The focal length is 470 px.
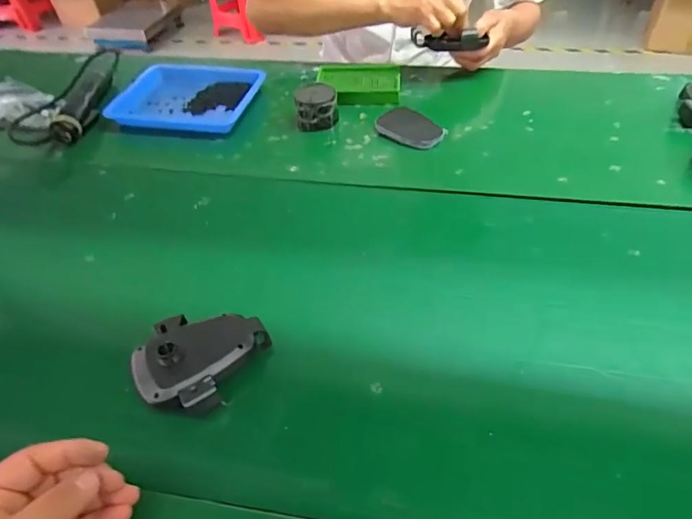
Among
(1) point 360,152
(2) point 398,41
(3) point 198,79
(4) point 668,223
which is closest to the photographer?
(4) point 668,223

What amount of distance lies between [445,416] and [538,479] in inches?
4.92

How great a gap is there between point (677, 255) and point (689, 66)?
2035mm

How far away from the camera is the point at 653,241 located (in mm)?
531

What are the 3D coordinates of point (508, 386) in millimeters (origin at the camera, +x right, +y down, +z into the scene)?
(197, 153, 554)

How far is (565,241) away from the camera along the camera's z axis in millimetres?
559

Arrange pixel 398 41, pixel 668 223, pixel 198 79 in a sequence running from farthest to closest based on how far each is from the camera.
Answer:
pixel 398 41 > pixel 198 79 > pixel 668 223

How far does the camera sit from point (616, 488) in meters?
0.499

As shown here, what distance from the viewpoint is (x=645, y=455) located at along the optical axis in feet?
1.635

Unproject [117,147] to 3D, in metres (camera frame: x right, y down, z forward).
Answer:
(-0.352, -0.175, 0.743)

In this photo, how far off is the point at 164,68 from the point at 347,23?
0.351m

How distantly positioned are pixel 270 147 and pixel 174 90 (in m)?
0.266

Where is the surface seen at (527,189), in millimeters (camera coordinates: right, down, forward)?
(231, -88, 580)

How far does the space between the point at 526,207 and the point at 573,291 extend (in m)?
0.118

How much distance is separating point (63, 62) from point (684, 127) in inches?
43.97

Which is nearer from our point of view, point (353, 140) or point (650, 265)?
point (650, 265)

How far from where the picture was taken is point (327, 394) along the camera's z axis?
49.7 centimetres

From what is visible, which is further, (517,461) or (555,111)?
(555,111)

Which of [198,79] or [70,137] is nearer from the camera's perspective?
[70,137]

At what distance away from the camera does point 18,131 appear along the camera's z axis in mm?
741

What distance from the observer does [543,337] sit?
22.08 inches

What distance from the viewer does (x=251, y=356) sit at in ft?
1.459

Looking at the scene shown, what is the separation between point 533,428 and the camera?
54.2 centimetres
